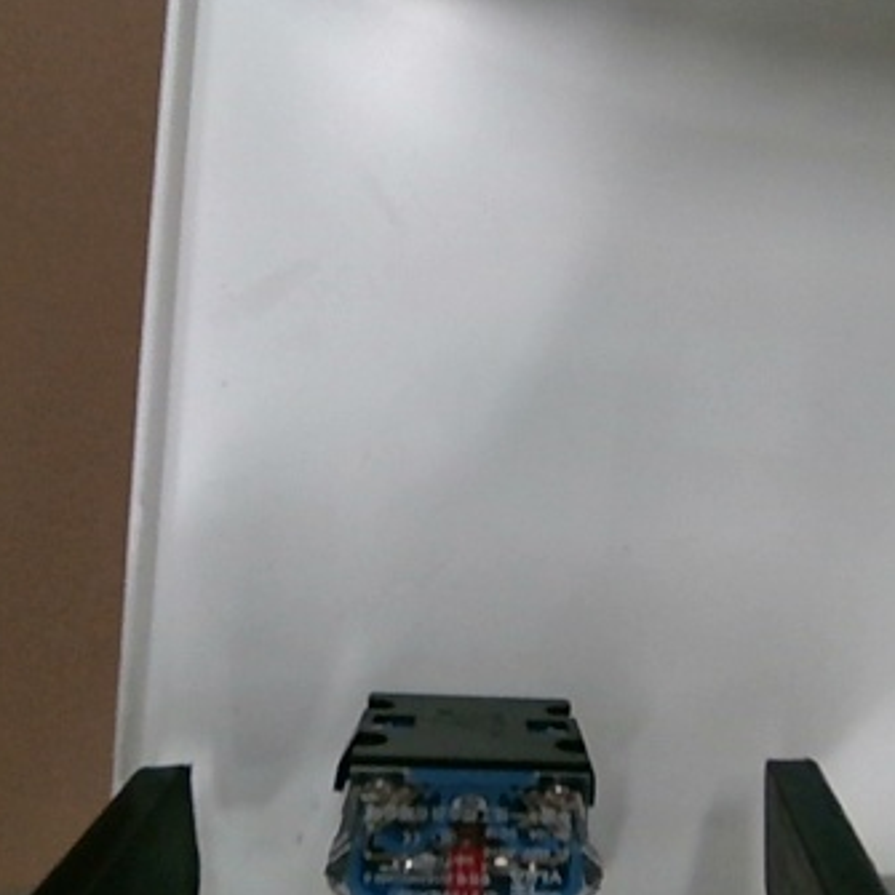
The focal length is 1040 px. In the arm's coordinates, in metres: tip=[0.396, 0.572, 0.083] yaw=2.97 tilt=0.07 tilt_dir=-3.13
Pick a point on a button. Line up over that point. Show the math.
Button: pixel (466, 864)
Going straight down, the gripper lands at: (481, 789)
Error right in the image ≈ -0.002 m
Error up in the image ≈ 0.003 m
Image right, in the arm's axes = (cos(yaw), sin(yaw)) = (cos(2.97), sin(2.97)) = (-0.985, 0.171)
Image up, in the arm's axes = (-sin(yaw), cos(yaw)) = (-0.171, -0.985)
Move = error right * image right + error up * image up = -0.002 * (-0.985, 0.171) + 0.003 * (-0.171, -0.985) = (0.001, -0.003) m
Target = tip + move = (0.396, 0.572) + (0.001, -0.003) = (0.397, 0.569) m
Length of the move = sqrt(0.001^2 + (-0.003)^2) = 0.003 m
Already lined up (within 0.02 m)? 0.003 < 0.02, so yes
